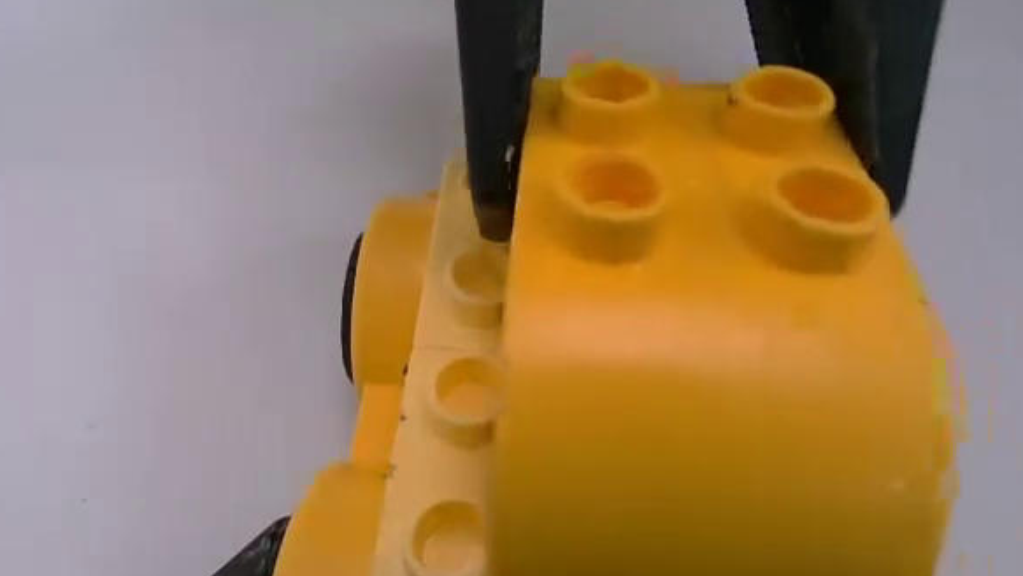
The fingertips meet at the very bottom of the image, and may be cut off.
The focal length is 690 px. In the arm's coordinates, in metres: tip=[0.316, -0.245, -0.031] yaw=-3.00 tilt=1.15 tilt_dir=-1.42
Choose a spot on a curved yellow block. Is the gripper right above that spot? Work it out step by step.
Curved yellow block: at (718, 425)
Where the gripper would land: (501, 557)
Error right in the image ~ 0.017 m
Error up in the image ~ -0.009 m (as if seen from straight overhead; perspective puts the point's pixel above the landing spot)
Image right, in the arm's axes = (cos(yaw), sin(yaw)) = (cos(-3.00), sin(-3.00)) = (-0.990, -0.141)
Image up, in the arm's axes = (-sin(yaw), cos(yaw)) = (0.141, -0.990)
Move = error right * image right + error up * image up = 0.017 * (-0.990, -0.141) + (-0.009) * (0.141, -0.990) = (-0.018, 0.007) m
New position = tip + move = (0.316, -0.245) + (-0.018, 0.007) = (0.298, -0.238) m
Length of the move = sqrt((-0.018)**2 + 0.007**2) = 0.019 m
Lined up (within 0.02 m)? 0.019 < 0.02, so yes
